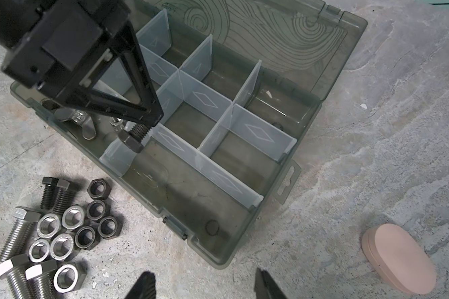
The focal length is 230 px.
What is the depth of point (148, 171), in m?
0.266
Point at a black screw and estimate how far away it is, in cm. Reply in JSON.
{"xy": [134, 136], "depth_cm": 18.8}
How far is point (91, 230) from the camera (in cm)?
23.2
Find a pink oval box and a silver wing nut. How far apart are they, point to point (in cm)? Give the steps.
Pink oval box: at (397, 261), depth ≈ 20.6 cm
Silver wing nut: at (77, 119), depth ≈ 27.6 cm
Gap in the image plane ≈ 35.5 cm
Depth gap = 27.6 − 20.6 = 7.0 cm
Total distance = √(gap in the image plane² + depth gap²) = √(35.5² + 7.0²) = 36.2 cm
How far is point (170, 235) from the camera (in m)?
0.241
